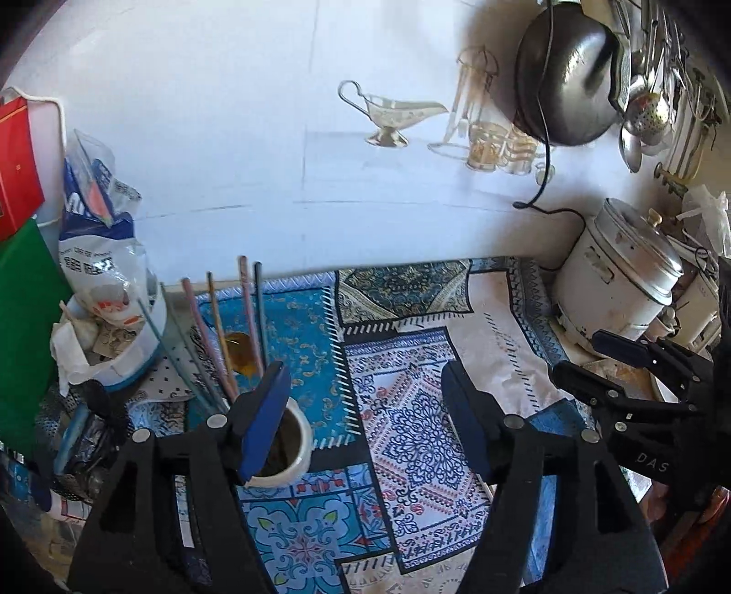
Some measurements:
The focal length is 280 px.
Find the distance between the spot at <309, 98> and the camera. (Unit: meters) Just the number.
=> 0.243
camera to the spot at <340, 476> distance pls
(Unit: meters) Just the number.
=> 0.271
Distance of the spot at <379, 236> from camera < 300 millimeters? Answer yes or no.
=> no
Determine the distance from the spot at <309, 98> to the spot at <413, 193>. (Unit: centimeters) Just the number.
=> 18.7
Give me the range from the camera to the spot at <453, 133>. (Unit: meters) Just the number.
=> 0.303
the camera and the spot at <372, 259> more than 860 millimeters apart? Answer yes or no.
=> no
